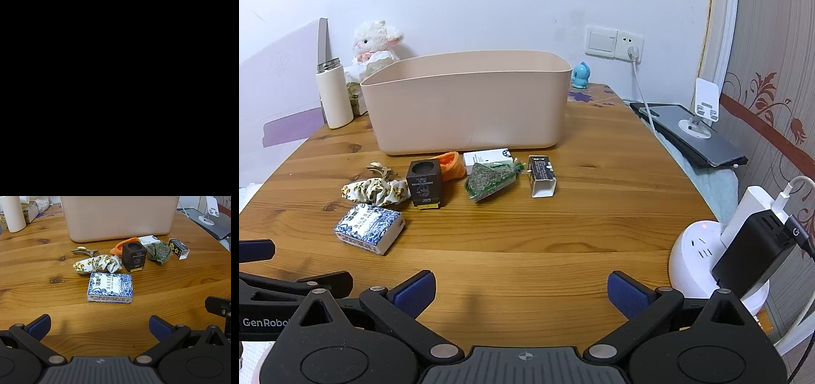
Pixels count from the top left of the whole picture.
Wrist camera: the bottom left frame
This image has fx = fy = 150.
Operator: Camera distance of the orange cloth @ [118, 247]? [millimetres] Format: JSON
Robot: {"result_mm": 284}
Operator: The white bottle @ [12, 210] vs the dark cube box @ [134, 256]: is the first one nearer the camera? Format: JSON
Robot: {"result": false}
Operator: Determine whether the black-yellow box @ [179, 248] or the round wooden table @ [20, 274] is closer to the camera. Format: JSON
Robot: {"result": "round wooden table"}
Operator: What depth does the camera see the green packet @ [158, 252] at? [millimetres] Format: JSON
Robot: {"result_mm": 268}
